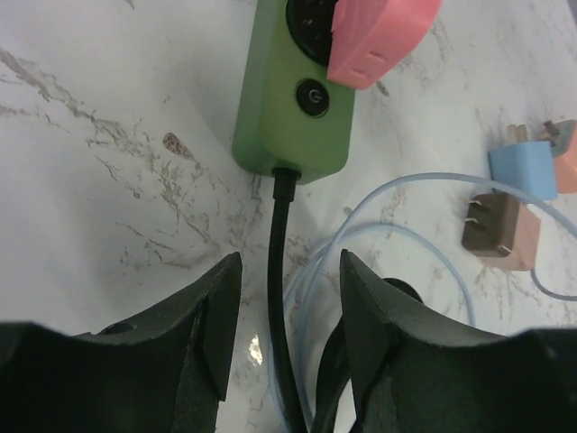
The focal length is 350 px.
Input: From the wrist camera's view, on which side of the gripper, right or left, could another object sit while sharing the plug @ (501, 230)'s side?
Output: right
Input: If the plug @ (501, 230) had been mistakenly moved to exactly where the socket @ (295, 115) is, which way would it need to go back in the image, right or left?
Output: right
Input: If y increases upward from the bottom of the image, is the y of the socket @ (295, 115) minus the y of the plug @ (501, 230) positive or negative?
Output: positive
